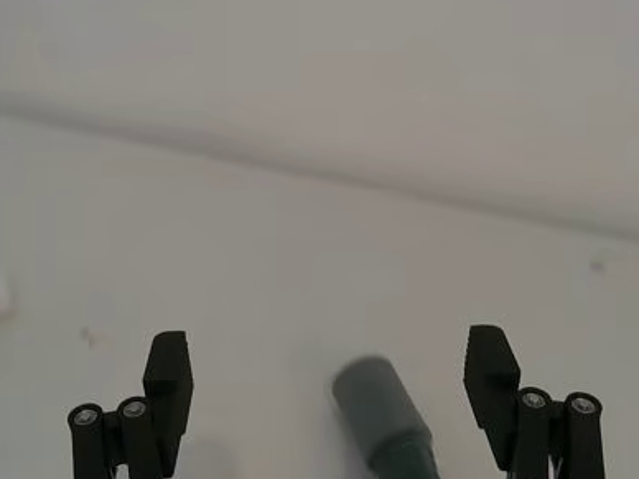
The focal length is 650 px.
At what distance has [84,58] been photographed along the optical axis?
0.441 metres

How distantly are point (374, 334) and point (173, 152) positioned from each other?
0.664 feet

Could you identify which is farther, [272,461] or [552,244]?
[552,244]

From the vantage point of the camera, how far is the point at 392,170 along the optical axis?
0.448m

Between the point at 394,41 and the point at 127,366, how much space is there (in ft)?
0.788

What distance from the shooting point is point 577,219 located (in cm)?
43.5

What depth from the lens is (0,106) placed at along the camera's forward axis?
18.44 inches

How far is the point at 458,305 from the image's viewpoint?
36.1cm

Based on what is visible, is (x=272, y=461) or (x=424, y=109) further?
(x=424, y=109)

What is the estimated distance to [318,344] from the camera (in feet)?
1.074

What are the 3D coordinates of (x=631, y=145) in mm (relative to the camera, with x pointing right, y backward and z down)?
(190, -400, -57)

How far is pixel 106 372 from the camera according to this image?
30.0 cm

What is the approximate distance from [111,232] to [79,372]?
0.324 ft

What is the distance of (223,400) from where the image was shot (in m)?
0.292

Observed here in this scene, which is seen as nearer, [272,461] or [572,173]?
[272,461]

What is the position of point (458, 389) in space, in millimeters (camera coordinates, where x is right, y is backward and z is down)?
(66, -307, 72)

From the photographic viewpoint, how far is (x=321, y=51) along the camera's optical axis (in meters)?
0.404

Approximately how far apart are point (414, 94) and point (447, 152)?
1.80 inches

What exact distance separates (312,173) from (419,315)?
15.6 cm

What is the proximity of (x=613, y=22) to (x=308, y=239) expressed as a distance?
0.207 metres

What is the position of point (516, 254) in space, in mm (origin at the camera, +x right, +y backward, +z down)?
(120, -398, 9)
